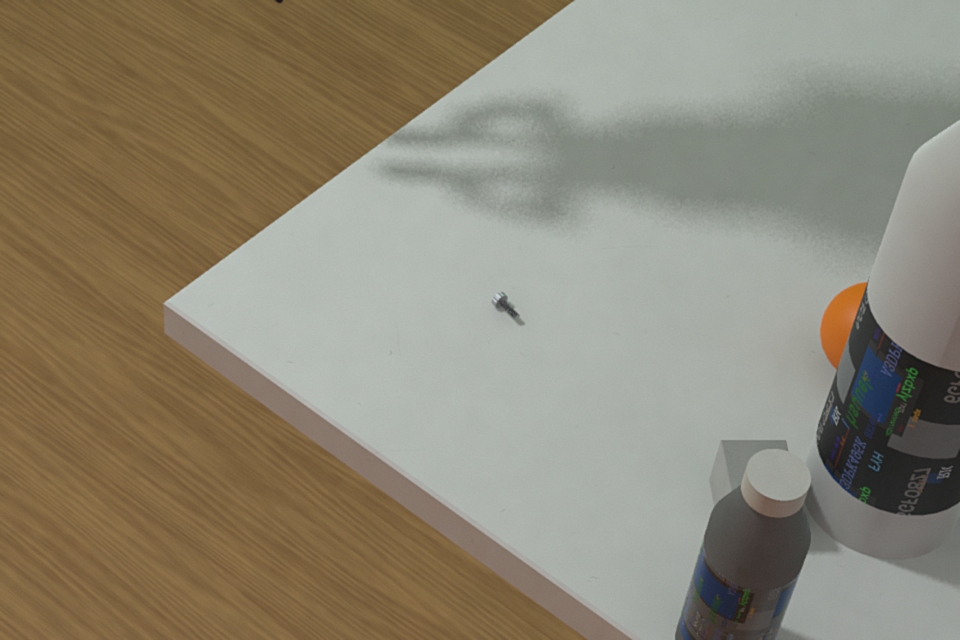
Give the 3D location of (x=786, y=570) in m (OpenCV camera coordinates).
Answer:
(0.144, 0.118, 0.899)

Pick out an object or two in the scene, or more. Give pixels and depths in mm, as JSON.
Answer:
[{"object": "bolt", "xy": [503, 303], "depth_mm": 1124}]

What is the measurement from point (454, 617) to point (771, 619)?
94.4cm

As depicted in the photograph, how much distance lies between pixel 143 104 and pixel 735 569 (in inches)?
60.72

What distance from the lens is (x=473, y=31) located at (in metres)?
2.449

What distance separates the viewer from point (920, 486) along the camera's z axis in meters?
0.983

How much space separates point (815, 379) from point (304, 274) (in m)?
0.306

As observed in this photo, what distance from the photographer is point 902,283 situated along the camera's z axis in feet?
2.969

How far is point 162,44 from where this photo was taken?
2378 millimetres

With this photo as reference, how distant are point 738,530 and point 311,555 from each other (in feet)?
3.410

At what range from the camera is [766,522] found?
2.901 feet

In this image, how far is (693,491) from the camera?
3.448 ft

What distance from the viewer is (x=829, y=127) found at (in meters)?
1.267

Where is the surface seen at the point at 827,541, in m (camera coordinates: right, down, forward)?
(0.188, 0.120, 1.036)

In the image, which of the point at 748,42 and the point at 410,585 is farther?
the point at 410,585

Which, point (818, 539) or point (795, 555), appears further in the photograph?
point (818, 539)

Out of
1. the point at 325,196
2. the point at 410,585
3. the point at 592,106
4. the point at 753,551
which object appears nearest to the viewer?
the point at 753,551

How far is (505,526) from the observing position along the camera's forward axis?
3.358 ft
